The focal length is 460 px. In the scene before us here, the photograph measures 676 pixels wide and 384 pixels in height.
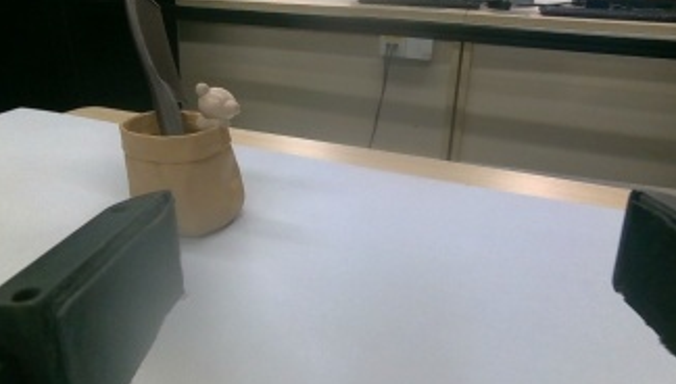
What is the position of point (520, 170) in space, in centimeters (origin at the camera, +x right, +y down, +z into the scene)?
(61.8, -7.4, 150.5)

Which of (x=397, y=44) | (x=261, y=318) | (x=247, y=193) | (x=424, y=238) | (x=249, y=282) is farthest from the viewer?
(x=397, y=44)

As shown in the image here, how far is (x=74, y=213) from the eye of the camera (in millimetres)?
369

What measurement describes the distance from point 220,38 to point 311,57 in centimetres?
36.9

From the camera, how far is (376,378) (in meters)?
0.226

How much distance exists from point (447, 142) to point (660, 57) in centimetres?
71.1

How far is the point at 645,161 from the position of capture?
1.348 m

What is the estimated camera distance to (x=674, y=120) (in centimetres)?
126.9

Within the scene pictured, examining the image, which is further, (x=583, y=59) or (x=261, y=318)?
(x=583, y=59)

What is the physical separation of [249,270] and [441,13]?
1.318 metres

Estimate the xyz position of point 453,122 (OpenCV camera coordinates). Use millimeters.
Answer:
(394, -238, 1518)

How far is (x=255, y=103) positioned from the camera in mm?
1748

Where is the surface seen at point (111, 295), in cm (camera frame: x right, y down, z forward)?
(-3.2, 1.5, 6.7)

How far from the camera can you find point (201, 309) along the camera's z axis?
0.271m

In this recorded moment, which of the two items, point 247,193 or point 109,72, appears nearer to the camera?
point 247,193

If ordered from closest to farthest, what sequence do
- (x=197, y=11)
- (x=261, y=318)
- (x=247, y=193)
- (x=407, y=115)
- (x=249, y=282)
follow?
(x=261, y=318)
(x=249, y=282)
(x=247, y=193)
(x=197, y=11)
(x=407, y=115)

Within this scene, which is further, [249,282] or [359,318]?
[249,282]

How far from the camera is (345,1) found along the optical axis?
1753 millimetres

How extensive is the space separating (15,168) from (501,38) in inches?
37.03

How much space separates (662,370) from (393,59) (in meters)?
1.364

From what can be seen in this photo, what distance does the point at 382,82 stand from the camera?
1.533 m

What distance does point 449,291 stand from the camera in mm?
285

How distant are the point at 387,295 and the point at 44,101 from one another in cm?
124.3
